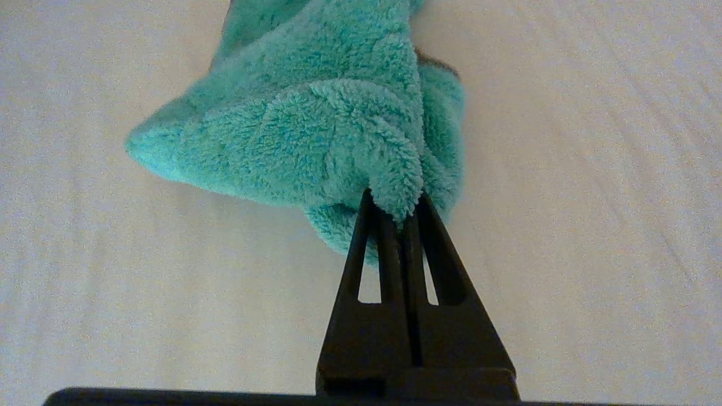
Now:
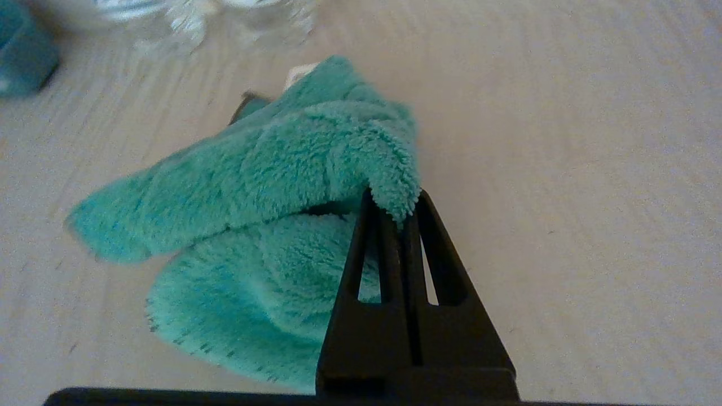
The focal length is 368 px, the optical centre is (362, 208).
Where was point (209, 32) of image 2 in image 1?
out of view
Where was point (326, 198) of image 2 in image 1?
moved
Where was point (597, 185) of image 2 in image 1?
out of view
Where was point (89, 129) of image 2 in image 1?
out of view
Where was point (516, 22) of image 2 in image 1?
out of view
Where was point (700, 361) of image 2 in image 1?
out of view
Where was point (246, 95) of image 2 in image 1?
out of view
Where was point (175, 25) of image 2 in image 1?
out of view
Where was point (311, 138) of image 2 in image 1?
moved
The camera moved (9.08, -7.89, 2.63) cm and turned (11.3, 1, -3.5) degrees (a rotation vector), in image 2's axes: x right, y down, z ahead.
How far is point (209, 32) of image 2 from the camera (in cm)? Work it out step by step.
In image 1: out of view, so can't triangulate
Depth ≈ 27.8 cm
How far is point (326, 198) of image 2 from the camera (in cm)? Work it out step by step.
In image 1: it moved, so can't triangulate
Depth ≈ 14.5 cm
